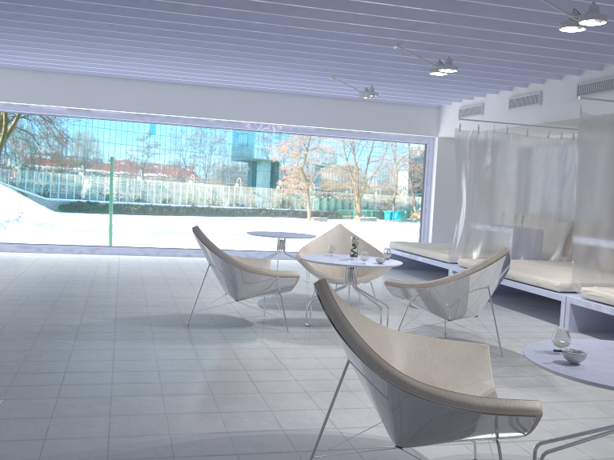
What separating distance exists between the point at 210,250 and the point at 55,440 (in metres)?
2.45

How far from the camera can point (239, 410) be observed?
344cm

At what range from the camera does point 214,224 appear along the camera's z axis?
12.0 meters

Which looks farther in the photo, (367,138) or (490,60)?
(367,138)

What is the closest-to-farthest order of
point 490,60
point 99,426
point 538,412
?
point 538,412
point 99,426
point 490,60

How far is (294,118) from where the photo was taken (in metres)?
10.4

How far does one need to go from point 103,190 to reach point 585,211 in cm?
793

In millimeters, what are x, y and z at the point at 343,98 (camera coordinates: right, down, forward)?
(550, -1957, 10564)

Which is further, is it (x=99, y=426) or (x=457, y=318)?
(x=457, y=318)

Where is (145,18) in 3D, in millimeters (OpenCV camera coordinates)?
(-1379, -1804, 6078)

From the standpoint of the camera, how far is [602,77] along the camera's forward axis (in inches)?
284

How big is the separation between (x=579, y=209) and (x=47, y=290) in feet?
15.9

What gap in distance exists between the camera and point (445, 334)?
5558 mm

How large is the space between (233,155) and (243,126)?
1682mm

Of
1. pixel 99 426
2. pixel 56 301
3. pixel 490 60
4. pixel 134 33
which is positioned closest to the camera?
pixel 99 426

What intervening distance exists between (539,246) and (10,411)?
260 inches

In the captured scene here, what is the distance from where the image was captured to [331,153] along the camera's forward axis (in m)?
12.4

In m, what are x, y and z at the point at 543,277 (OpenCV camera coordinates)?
(2.15, 0.43, 6.43)

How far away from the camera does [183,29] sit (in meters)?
6.49

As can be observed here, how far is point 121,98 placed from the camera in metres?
9.79

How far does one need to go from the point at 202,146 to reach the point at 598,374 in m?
10.1

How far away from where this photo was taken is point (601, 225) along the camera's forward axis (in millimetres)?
6025

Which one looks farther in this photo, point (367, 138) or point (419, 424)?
point (367, 138)
